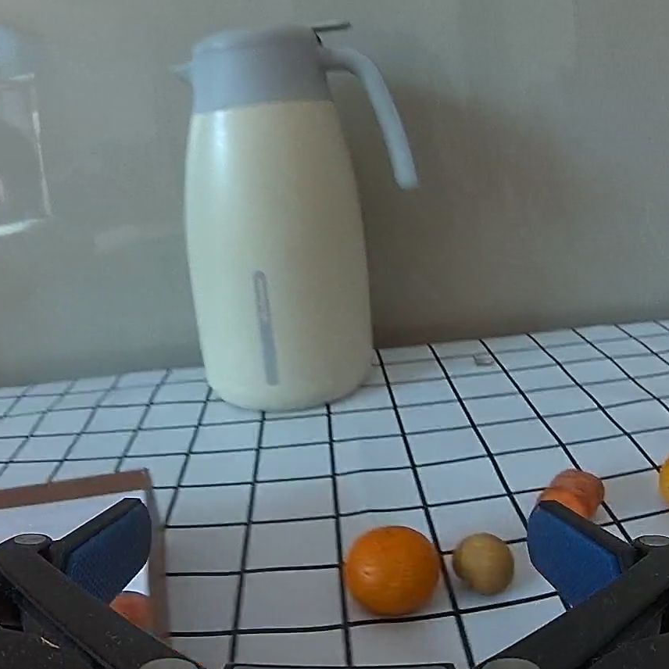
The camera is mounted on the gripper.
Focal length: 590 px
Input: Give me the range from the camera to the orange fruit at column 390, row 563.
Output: 0.221 m
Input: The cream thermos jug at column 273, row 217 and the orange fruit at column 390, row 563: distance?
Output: 0.237 m
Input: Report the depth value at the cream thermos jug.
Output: 0.370 m
